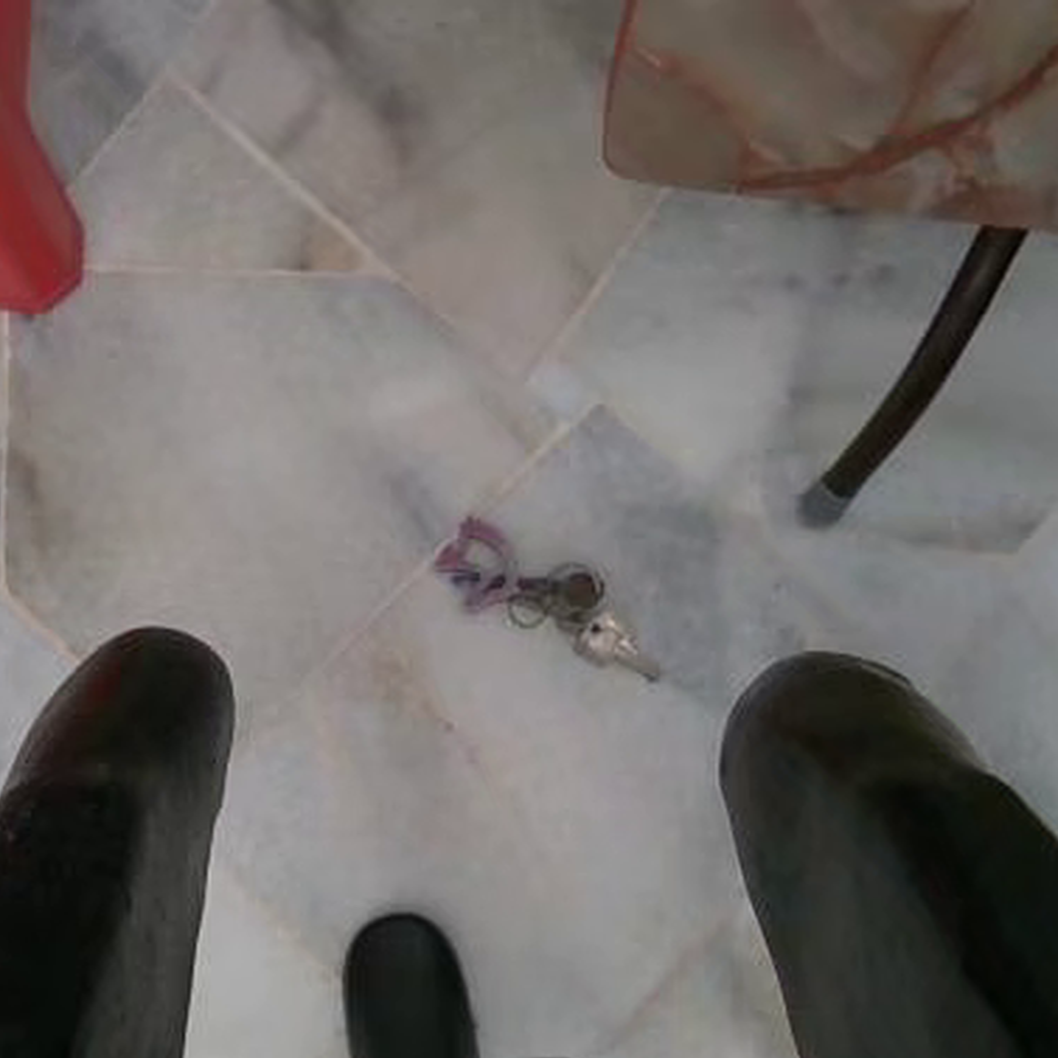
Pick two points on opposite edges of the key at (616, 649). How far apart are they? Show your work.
Actual size ≈ 5.4 cm
Opposite edges: (582, 626), (657, 676)
Size in the image = sqrt((657 - 582)^2 + (676 - 626)^2) = 90 px
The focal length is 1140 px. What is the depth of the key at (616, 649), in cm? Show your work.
Distance = focal length * actual size / size in the image = 1140 * 5.4 / 90 = 68.4 cm
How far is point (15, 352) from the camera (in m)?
0.722
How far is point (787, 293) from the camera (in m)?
0.729
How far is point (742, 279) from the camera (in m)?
0.731
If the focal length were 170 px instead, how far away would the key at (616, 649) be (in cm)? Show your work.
Distance = focal length * actual size / size in the image = 170 * 5.4 / 90 = 10.2 cm
